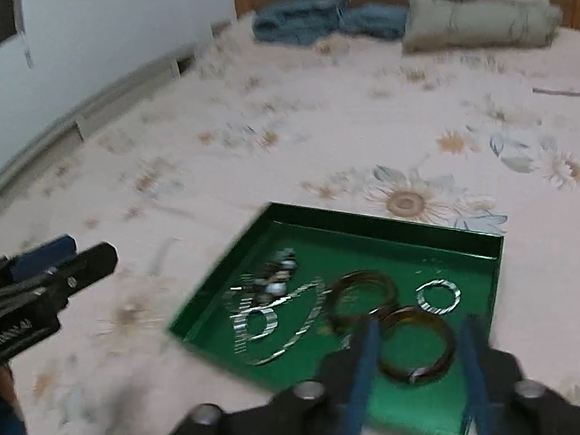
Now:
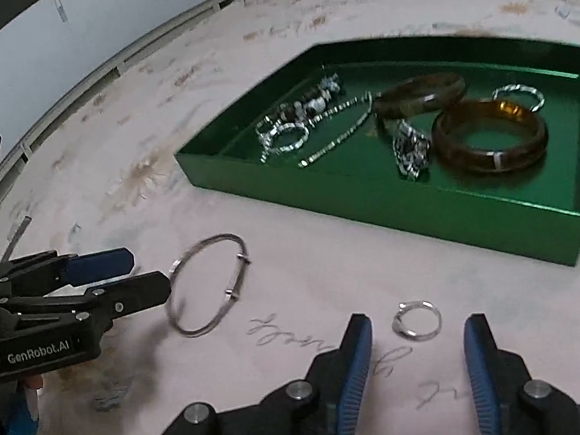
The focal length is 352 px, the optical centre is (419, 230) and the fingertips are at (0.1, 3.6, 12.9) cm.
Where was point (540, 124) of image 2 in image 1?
[449, 337]
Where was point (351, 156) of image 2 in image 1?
[308, 358]
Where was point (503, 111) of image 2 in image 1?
[423, 319]
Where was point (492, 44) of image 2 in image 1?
[422, 229]
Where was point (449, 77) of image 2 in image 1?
[383, 278]
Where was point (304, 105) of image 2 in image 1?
[268, 286]
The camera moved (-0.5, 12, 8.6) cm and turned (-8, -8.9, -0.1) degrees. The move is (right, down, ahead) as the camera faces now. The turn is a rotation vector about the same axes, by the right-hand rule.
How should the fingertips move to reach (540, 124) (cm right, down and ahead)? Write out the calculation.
In image 1: (449, 337)
Lens distortion: too large to triangulate
Depth ≈ 20.5 cm
Right of the camera ≈ 7.6 cm
Down from the camera ≈ -6.7 cm
Offset = (right, down, depth) − fingertips = (7.6, -6.7, 20.5) − (0.1, 3.6, 12.9) = (7.5, -10.3, 7.6) cm
Between the fingers? no
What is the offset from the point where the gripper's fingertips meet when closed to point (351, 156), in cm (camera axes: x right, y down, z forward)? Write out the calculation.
In image 1: (308, 358)
Lens distortion: too large to triangulate
Depth ≈ 23.3 cm
Right of the camera = (x − centre x) × depth ÷ focal length = (351 − 419) × 23.3 ÷ 352 = -4.5 cm
Down from the camera = (y − centre y) × depth ÷ focal length = (156 − 230) × 23.3 ÷ 352 = -4.9 cm
Offset = (right, down, depth) − fingertips = (-4.5, -4.9, 23.3) − (0.1, 3.6, 12.9) = (-4.6, -8.5, 10.4) cm
Between the fingers? no
